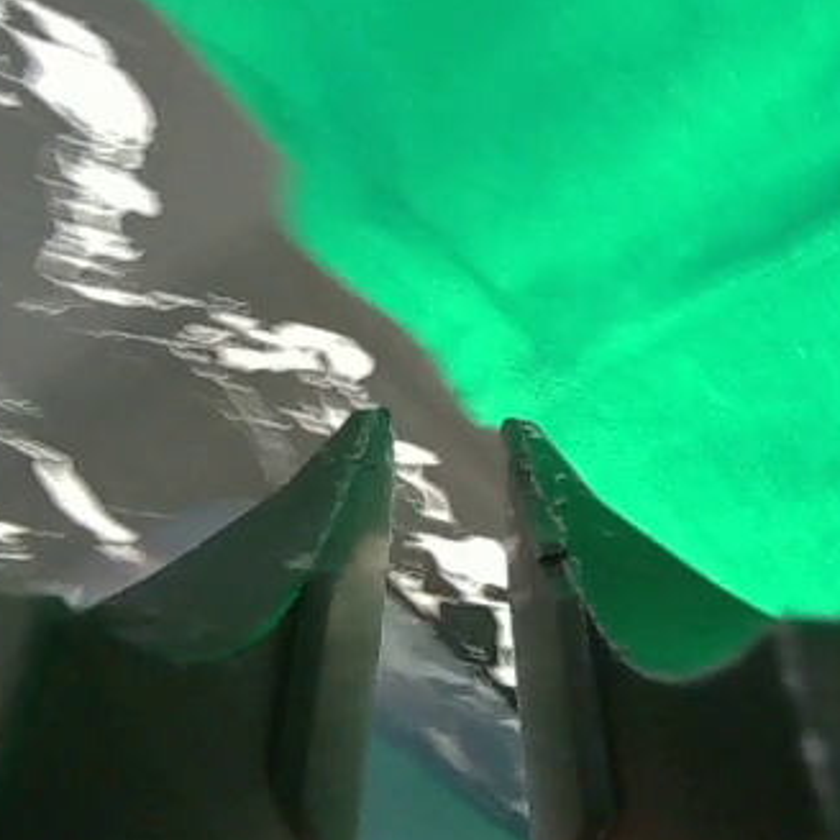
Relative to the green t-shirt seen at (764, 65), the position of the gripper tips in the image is lower.
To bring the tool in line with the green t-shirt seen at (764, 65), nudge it right.
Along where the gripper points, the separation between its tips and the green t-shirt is 4.9 cm.
